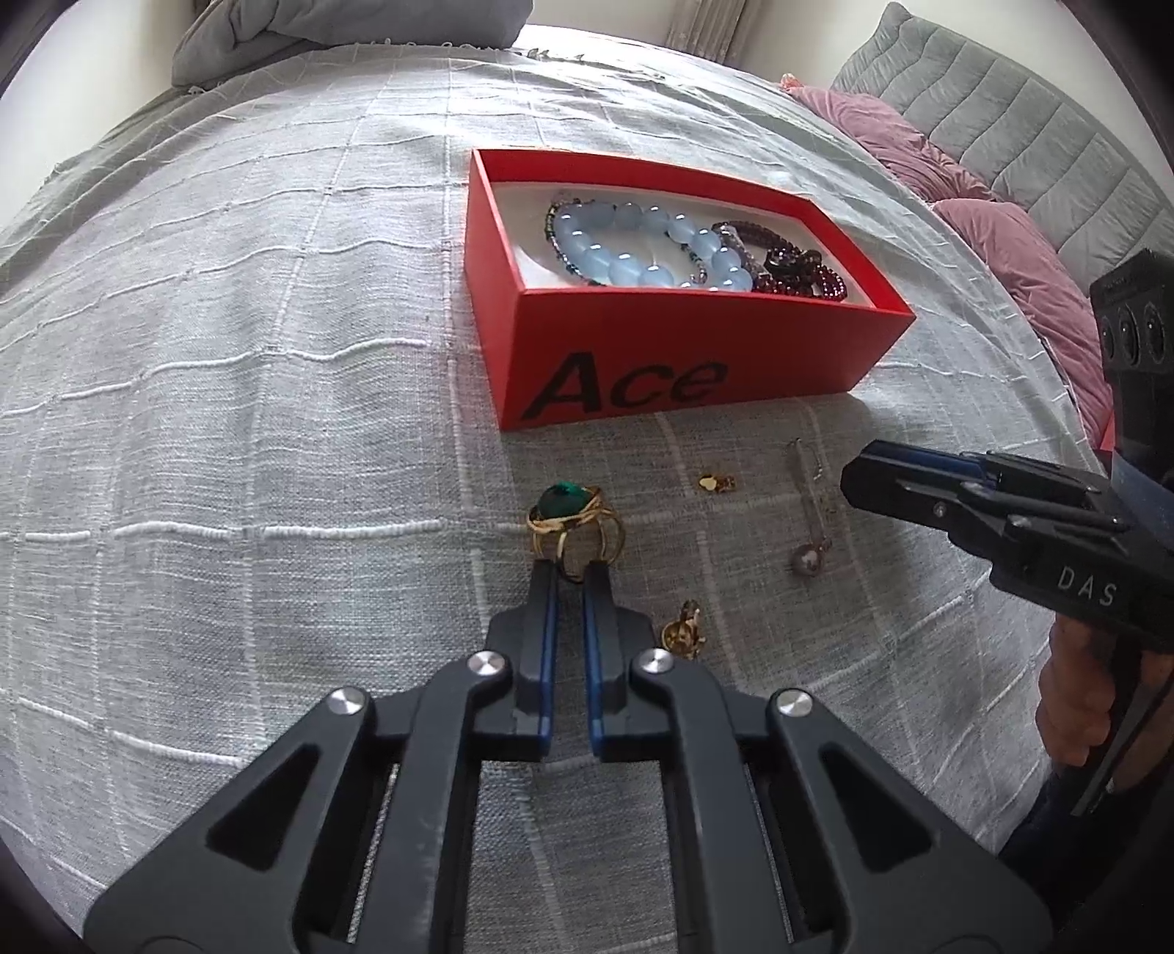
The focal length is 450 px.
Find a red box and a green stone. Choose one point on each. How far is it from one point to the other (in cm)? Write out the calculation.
Red box: at (585, 352), depth ≈ 12.0 cm
Green stone: at (564, 498), depth ≈ 12.8 cm
Difference across the image ≈ 4.0 cm
Depth difference = 12.8 - 12.0 = 0.8 cm
Total distance = √(difference across the image² + depth difference²) = √(4.0² + 0.8²) = 4.1 cm
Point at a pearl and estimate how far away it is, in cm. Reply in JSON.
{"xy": [625, 269], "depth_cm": 13.3}
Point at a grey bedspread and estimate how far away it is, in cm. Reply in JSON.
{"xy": [263, 488], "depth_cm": 11.7}
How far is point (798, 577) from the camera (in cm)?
13.9
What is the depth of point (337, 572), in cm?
11.2
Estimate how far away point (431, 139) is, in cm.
24.1
